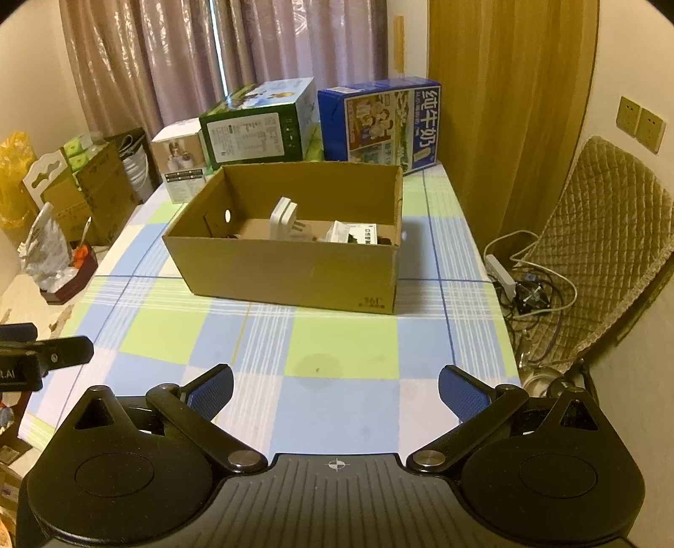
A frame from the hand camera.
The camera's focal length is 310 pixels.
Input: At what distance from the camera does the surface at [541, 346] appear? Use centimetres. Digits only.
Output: 73.4
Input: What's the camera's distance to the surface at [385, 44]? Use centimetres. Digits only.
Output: 112.4
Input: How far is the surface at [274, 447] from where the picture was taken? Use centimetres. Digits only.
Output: 32.7
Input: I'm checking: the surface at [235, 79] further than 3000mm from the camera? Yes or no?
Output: No
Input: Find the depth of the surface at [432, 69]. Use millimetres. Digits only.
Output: 594
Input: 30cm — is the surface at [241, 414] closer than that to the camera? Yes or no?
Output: No
